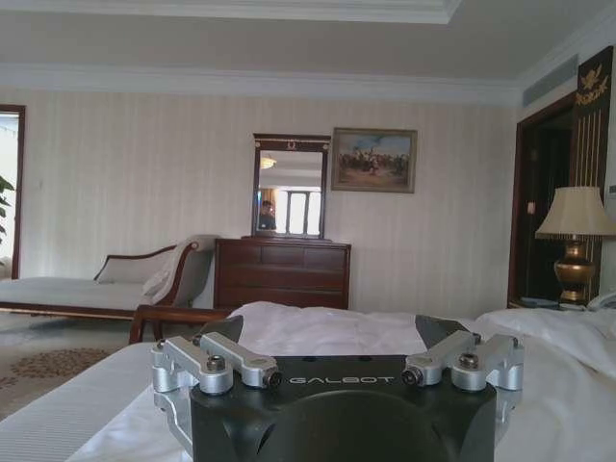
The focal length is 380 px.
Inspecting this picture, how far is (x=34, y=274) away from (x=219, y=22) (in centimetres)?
300.1

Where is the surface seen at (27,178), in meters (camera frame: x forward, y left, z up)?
(3.732, 2.798, 0.573)

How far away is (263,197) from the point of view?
363.6 cm

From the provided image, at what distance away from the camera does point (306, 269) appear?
10.490ft

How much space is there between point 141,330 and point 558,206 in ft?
8.083

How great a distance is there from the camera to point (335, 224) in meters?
3.659

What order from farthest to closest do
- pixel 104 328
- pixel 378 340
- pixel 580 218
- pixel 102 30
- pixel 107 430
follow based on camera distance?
1. pixel 104 328
2. pixel 102 30
3. pixel 580 218
4. pixel 378 340
5. pixel 107 430

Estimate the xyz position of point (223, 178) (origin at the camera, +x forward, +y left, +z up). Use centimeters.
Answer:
(368.2, 83.1, 56.0)

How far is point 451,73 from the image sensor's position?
3475 mm

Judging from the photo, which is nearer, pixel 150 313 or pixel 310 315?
pixel 310 315

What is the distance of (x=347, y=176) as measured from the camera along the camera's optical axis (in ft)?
11.943

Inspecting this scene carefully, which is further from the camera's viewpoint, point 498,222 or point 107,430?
point 498,222

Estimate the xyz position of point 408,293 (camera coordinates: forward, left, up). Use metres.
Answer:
(3.642, -0.950, -0.546)

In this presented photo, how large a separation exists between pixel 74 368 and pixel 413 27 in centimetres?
329.7

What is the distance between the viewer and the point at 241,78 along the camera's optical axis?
366.9 centimetres

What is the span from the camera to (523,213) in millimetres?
3454

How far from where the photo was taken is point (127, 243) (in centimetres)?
370.7

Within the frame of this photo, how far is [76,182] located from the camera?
3.719 metres

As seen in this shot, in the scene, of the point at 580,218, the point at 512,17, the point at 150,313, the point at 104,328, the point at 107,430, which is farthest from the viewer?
the point at 104,328

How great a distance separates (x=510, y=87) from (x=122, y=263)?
405.8 cm

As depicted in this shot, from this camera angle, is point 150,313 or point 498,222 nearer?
point 150,313

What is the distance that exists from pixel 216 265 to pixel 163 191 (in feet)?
3.471

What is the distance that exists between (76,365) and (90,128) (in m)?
2.358
